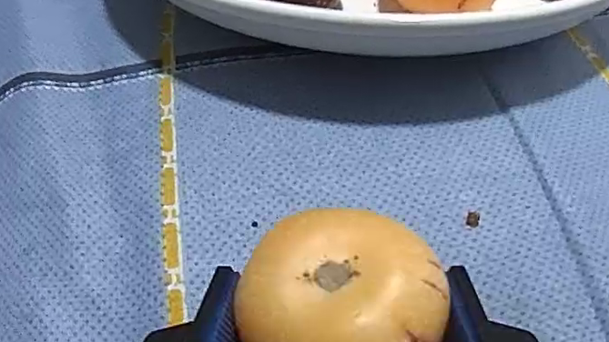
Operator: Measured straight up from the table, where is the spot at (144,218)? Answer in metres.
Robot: Its height is 0.000 meters.
